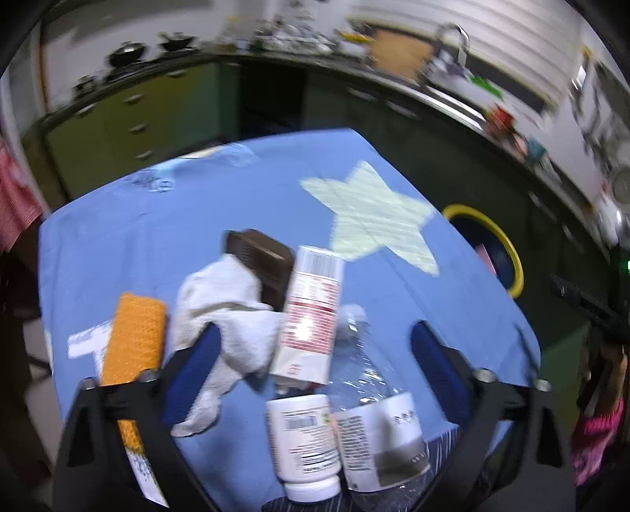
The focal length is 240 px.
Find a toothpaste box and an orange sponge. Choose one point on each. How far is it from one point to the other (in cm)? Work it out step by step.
Toothpaste box: pixel (307, 334), depth ≈ 16.2 cm
Orange sponge: pixel (136, 340), depth ≈ 15.9 cm
Gap in the image plane ≈ 14.8 cm
Depth gap = 16.2 - 15.9 = 0.3 cm
Straight-line distance = √(gap in the image plane² + depth gap²) = √(14.8² + 0.3²) = 14.8 cm
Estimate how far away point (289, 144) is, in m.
0.384
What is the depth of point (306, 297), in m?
0.179
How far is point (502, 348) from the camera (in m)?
0.226
